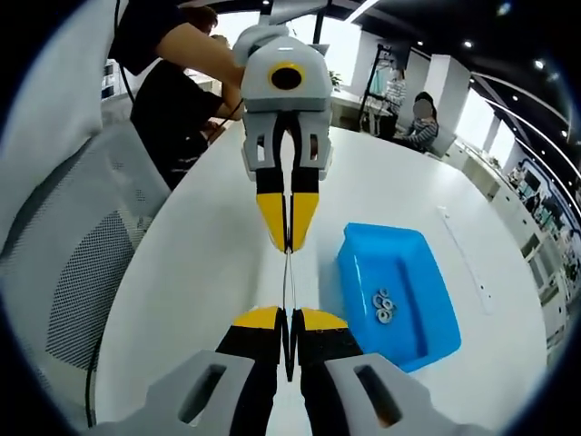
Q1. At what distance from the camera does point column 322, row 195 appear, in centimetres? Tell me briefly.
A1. 33.4 cm from the camera.

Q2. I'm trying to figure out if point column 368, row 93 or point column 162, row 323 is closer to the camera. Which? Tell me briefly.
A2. Point column 162, row 323 is nearer the lens.

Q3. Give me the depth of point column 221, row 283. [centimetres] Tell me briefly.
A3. I'd estimate 19.4 cm.

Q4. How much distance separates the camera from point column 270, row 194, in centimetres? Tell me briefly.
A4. 14.7 cm.

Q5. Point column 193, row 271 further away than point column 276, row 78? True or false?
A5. True

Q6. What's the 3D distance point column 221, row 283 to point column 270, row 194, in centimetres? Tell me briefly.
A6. Best guess: 11.8 cm.

